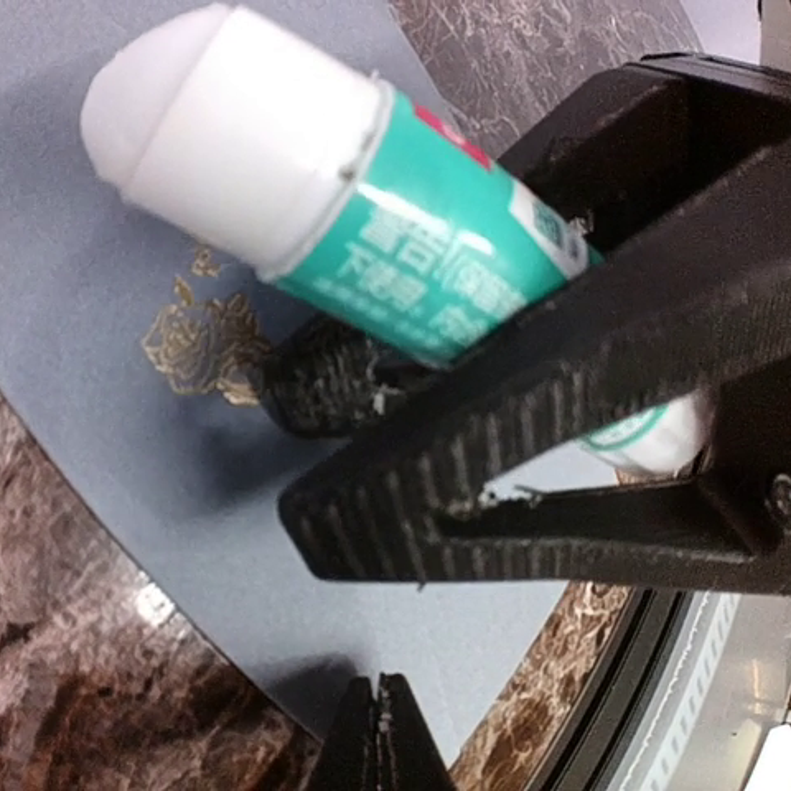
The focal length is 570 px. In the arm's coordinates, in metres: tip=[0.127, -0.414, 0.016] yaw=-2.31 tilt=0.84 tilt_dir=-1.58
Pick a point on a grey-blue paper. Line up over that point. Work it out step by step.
Grey-blue paper: at (51, 272)
Going straight down, the gripper lands at: (363, 690)
Offset right in the image ≈ -0.054 m
Offset up in the image ≈ 0.068 m
Image right, in the arm's axes = (cos(yaw), sin(yaw)) = (cos(-2.31), sin(-2.31)) = (-0.674, -0.739)
Image up, in the arm's axes = (-sin(yaw), cos(yaw)) = (0.739, -0.674)
Move = offset right · image right + offset up · image up = -0.054 · (-0.674, -0.739) + 0.068 · (0.739, -0.674) = (0.087, -0.006) m
New position = tip + move = (0.127, -0.414) + (0.087, -0.006) = (0.214, -0.420) m
Length of the move = √(0.087² + (-0.006)²) = 0.087 m
Lined up to begin with (within 0.02 m)? 0.087 ≥ 0.02, so no
